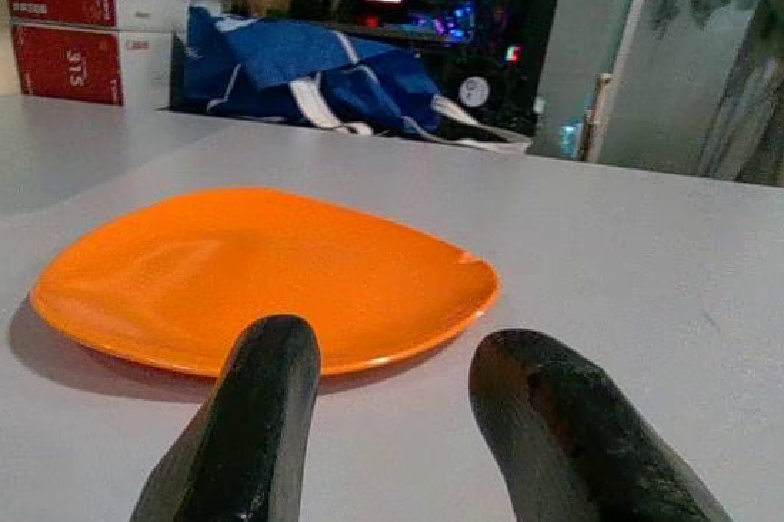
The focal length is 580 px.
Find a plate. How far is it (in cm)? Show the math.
Location: (160, 288)
Endpoints: (34, 284), (497, 279)
Size in the image = √((497 − 34)² + (284 − 279)²) = 463 px
Real size ≈ 22.1 cm
Depth = focal length × real size / size in the image = 580 × 22.1 / 463 = 27.7 cm
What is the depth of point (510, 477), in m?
0.091
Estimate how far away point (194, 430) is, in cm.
6.9
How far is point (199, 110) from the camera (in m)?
0.854
